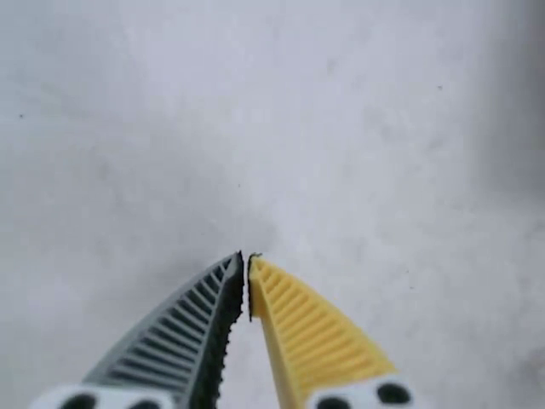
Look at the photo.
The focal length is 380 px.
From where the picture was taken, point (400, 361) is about 14.4 centimeters away.
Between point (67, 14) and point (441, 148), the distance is 14.4 centimeters.
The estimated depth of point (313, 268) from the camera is 14.2 centimeters.
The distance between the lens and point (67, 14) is 13.9 centimeters.
